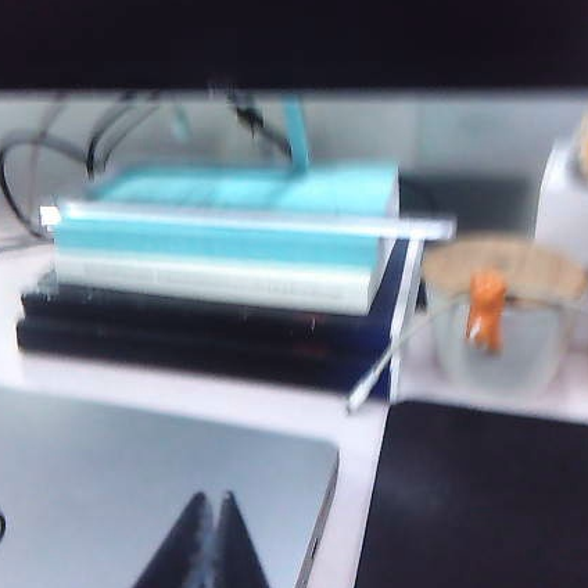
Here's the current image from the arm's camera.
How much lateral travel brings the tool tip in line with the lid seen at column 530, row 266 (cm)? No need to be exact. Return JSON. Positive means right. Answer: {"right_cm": 17}
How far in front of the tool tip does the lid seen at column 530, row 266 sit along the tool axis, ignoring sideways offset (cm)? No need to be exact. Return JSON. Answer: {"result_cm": 30}
